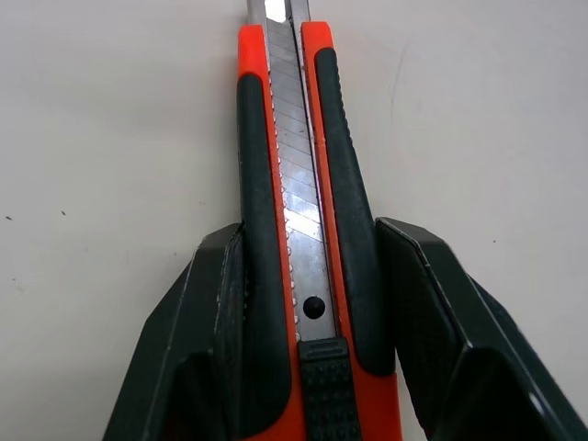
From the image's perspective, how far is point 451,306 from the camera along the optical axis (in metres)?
0.059

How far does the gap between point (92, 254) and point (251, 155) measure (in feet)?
0.162

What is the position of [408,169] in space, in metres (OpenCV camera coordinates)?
(0.036, -0.015, 0.113)

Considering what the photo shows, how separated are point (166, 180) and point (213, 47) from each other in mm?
48

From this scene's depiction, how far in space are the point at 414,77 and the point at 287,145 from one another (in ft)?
0.191

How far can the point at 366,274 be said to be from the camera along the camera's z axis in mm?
80

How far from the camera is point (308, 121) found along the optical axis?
0.098 m

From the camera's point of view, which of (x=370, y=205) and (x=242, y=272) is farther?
(x=370, y=205)

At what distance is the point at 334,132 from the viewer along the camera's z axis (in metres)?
0.094

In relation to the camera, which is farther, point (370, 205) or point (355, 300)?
point (370, 205)

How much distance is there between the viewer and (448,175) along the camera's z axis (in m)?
0.112

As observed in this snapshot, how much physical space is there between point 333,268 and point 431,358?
0.092 feet

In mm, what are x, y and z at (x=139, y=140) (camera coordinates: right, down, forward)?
(-46, -23, 105)

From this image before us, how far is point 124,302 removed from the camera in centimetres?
9.1

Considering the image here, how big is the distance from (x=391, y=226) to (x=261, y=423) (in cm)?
4.9

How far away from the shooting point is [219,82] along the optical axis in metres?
0.114

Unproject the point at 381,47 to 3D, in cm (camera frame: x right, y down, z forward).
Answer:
(3.0, -5.9, 12.4)

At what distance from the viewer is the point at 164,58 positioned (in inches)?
4.49

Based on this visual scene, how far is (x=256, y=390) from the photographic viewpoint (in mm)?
71
